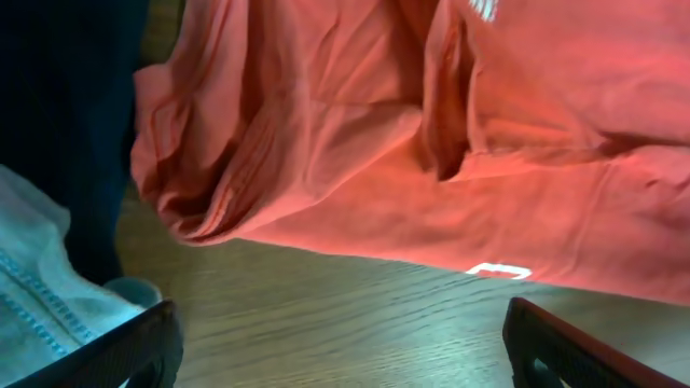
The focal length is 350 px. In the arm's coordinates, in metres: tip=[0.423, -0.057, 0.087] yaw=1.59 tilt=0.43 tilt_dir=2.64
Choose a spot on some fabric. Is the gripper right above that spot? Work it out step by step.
Fabric: at (449, 134)
Going straight down, the gripper lands at: (305, 244)
Gap right in the image ≈ 0.080 m
Gap up in the image ≈ 0.059 m
Image right, in the arm's axes = (cos(yaw), sin(yaw)) = (cos(1.59), sin(1.59)) = (-0.019, 1.000)
Image up, in the arm's axes = (-sin(yaw), cos(yaw)) = (-1.000, -0.019)
Move = gap right × image right + gap up × image up = 0.080 × (-0.019, 1.000) + 0.059 × (-1.000, -0.019) = (-0.061, 0.079) m
Goal = tip + move = (0.423, -0.057) + (-0.061, 0.079) = (0.362, 0.022) m
Length of the move = √((-0.061)² + 0.079²) = 0.100 m
Lined up (within 0.02 m)? 0.100 ≥ 0.02, so no
